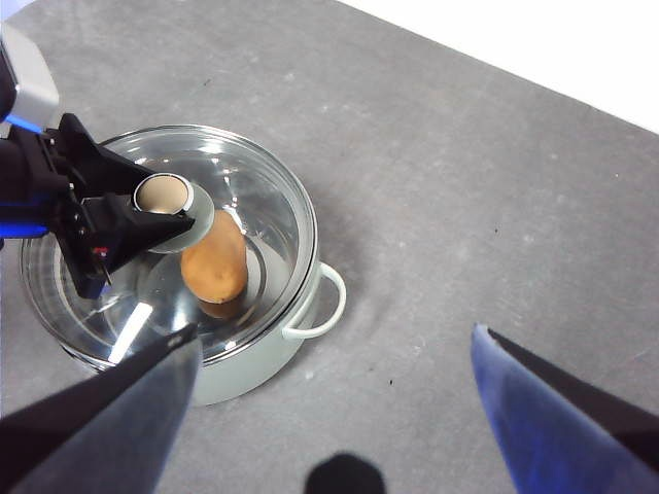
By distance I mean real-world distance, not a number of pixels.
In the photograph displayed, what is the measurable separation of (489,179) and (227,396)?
1.407ft

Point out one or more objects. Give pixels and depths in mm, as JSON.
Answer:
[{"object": "orange-brown potato", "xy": [214, 262], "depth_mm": 427}]

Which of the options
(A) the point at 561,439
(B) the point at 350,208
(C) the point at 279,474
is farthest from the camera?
(B) the point at 350,208

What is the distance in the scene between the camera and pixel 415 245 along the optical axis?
57.0 centimetres

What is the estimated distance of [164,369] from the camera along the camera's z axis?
10.2 cm

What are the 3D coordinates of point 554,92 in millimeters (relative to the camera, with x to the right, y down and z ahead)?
(331, -235, 713)

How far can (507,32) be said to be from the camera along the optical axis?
2.258 feet

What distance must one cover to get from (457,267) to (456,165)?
0.156 m

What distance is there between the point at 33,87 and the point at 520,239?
0.518 metres

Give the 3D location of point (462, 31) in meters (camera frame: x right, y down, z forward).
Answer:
(0.194, -0.333, 0.724)

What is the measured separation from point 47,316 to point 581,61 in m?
0.720

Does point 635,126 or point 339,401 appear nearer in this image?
point 339,401

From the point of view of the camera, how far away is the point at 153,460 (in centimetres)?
10.1

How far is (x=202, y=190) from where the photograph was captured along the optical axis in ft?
1.252

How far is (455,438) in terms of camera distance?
46.4 cm

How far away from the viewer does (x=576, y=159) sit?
2.129ft

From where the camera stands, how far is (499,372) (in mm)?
111

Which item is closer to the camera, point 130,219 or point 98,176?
point 130,219
